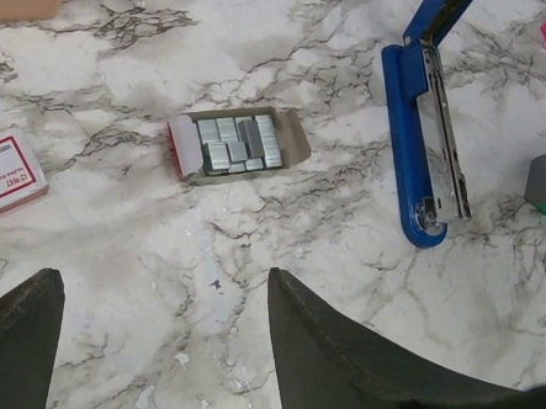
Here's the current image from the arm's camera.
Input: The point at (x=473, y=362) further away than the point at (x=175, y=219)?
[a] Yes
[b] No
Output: [a]
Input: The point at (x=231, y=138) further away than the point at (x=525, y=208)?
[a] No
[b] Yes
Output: [a]
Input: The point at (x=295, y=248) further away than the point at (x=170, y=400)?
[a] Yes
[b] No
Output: [a]
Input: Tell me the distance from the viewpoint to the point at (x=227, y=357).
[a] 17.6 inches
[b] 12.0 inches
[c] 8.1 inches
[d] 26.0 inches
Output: [b]
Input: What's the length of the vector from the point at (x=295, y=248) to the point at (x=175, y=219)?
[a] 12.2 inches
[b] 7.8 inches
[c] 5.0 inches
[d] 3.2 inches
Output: [d]
